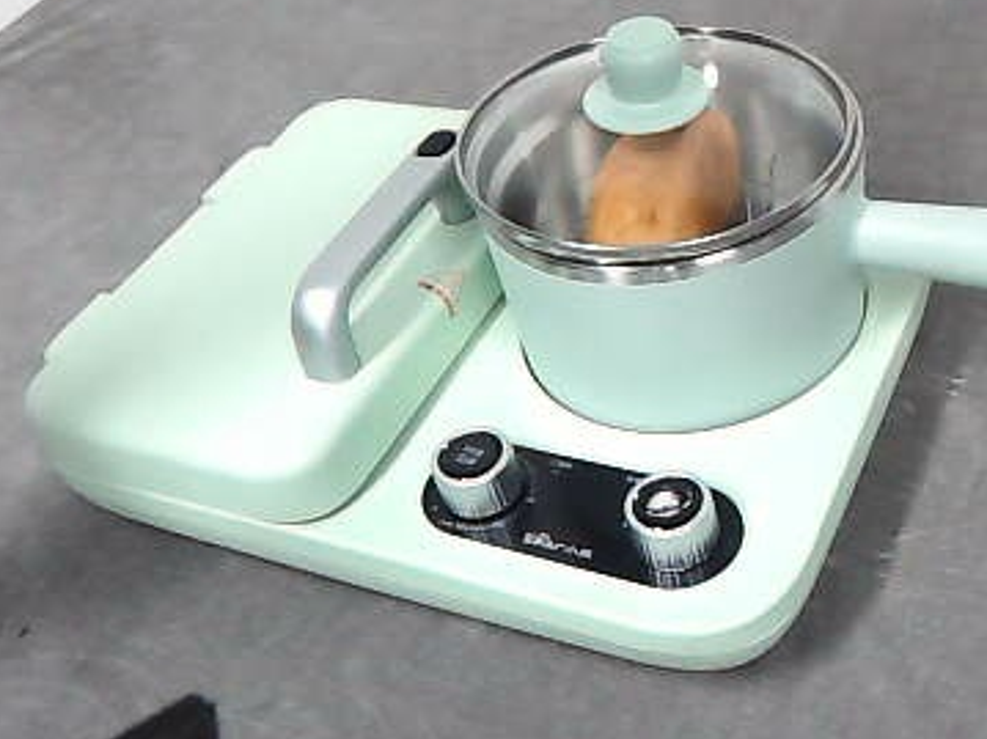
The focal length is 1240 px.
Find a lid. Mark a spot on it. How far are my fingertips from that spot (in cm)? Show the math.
Where the fingertips would meet: pixel (625, 733), depth ≈ 12.3 cm
Lid: pixel (534, 144), depth ≈ 50.1 cm
Ahead = object depth - fingertip depth = 50.1 - 12.3 = 37.8 cm
Right of the fingertips ≈ -3.4 cm
Down from the fingertips ≈ -14.8 cm
Straight-line distance = sqrt(ahead^2 + right^2 + down^2) = sqrt(37.8^2 + (-3.4)^2 + (-14.8)^2) = 40.7 cm
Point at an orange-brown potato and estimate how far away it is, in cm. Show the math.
Pixel: (663, 185)
Edges: (592, 192), (739, 168)
Apparent span = sqrt((739 - 592)^2 + (192 - 168)^2) = 149 px
Real span ≈ 5.8 cm
Distance from the camera = focal length * real span / apparent span = 1240 * 5.8 / 149 = 48.3 cm
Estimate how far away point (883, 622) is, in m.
0.483
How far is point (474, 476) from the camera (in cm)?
47.7
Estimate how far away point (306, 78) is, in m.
0.881
